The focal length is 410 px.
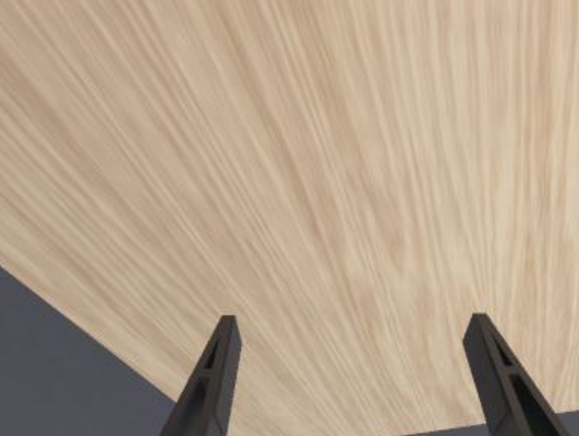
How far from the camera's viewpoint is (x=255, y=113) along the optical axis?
227mm

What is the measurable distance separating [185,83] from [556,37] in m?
0.185

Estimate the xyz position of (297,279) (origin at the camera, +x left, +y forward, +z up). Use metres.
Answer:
(-0.006, 0.311, -0.047)

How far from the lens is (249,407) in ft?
1.486

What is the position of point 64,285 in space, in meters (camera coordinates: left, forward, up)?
(0.173, 0.327, -0.053)

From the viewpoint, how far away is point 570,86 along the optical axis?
0.206 meters

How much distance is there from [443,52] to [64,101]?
0.647 ft

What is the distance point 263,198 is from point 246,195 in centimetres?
1.1

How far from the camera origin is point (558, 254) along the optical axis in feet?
0.923

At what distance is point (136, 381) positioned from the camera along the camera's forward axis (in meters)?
1.758

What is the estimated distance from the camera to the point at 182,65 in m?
0.213

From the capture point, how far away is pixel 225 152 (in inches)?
9.57

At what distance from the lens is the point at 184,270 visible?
31.0 cm

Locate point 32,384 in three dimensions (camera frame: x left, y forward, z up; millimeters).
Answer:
(1099, 1800, -720)

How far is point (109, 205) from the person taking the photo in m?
0.273
